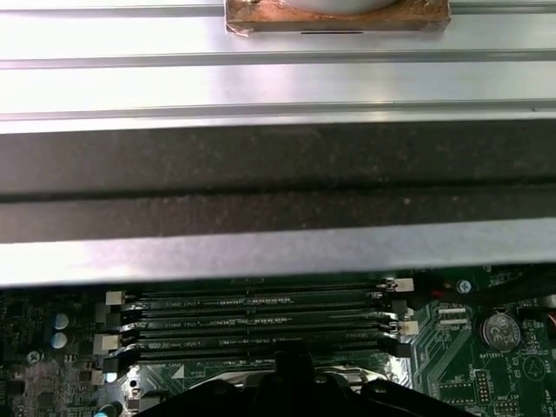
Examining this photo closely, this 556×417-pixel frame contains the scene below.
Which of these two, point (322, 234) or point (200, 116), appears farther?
point (200, 116)

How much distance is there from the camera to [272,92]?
9.24 inches

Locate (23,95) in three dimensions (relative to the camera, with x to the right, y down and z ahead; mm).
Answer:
(-169, -78, 226)

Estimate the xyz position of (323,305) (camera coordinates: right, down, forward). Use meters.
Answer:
(0.024, 0.049, 0.183)

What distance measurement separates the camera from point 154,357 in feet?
0.57

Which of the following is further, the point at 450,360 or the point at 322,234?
the point at 450,360

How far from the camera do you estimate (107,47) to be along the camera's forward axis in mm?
236

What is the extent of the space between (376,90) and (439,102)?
0.04m

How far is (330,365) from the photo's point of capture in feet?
0.58

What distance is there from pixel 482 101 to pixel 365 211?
0.25 meters

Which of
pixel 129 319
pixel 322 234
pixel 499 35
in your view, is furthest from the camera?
pixel 499 35

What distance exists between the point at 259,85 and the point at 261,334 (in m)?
0.16

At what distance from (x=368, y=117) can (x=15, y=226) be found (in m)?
0.23

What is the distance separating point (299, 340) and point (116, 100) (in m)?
0.19

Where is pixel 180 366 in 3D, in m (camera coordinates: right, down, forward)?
(-0.051, 0.079, 0.176)

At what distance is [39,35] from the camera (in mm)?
235

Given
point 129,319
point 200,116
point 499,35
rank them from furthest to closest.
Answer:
point 499,35, point 200,116, point 129,319

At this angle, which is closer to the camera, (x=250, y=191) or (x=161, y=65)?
(x=250, y=191)

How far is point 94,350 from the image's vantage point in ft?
0.56

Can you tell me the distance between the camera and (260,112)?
9.12 inches

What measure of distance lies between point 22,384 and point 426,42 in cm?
32.4

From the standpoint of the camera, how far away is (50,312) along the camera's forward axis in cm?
17.9

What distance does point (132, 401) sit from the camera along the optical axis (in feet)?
0.56
